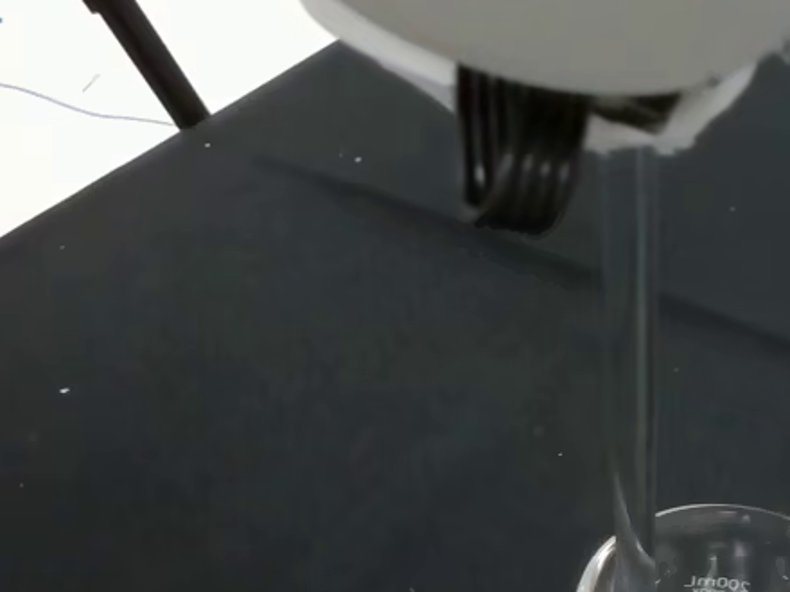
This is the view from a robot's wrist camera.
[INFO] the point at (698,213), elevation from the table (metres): 0.000
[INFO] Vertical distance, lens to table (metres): 0.289
